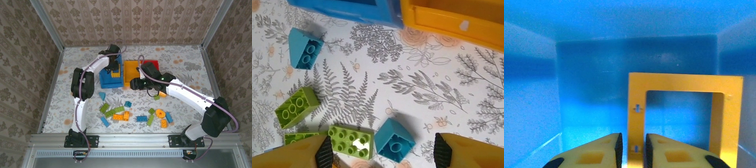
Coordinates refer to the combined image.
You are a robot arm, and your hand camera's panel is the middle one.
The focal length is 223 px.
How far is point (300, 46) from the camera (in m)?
0.306
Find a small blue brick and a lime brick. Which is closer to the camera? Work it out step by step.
Small blue brick: pixel (395, 139), depth ≈ 24.3 cm
Lime brick: pixel (350, 142), depth ≈ 28.0 cm
Compare the depths: 24.3 < 28.0
Closer to the camera: small blue brick
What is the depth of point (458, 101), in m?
0.239
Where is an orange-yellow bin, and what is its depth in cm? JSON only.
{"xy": [458, 20], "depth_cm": 20.5}
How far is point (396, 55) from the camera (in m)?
0.276
